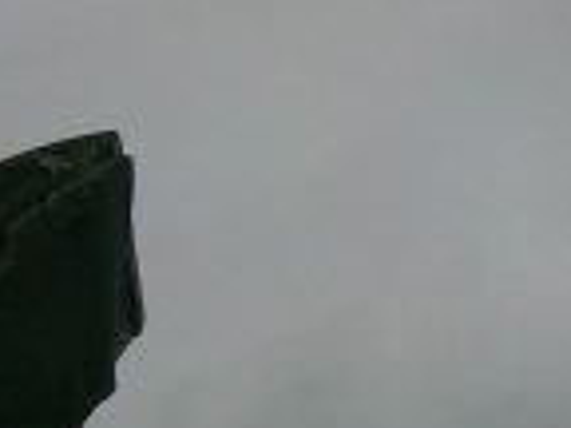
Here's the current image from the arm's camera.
### does the spot at (x=442, y=144) exceed 0.4 meters in distance from the camera
Write 1 for yes and 0 for no.
0

### does the spot at (x=517, y=192) exceed 0.5 meters in distance from the camera
Write 1 for yes and 0 for no.
0

### does the spot at (x=545, y=414) exceed 0.1 meters in distance from the camera
Write 1 for yes and 0 for no.
1

